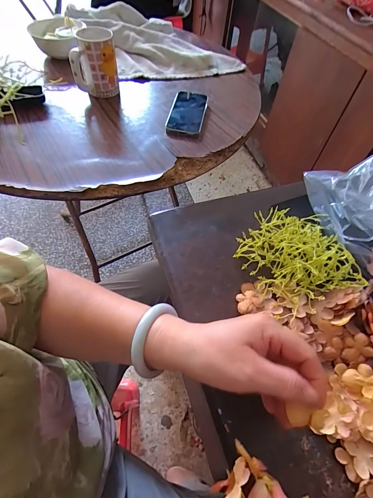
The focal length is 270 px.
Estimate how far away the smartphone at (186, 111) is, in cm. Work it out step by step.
Opposite edges: (192, 92), (181, 134)
True size parallel to the image plane ≈ 10.4 cm
Apparent size = √((192 - 181)² + (134 - 92)²) = 43 px
Depth = focal length × true size / apparent size = 270 × 10.4 / 43 = 65.3 cm
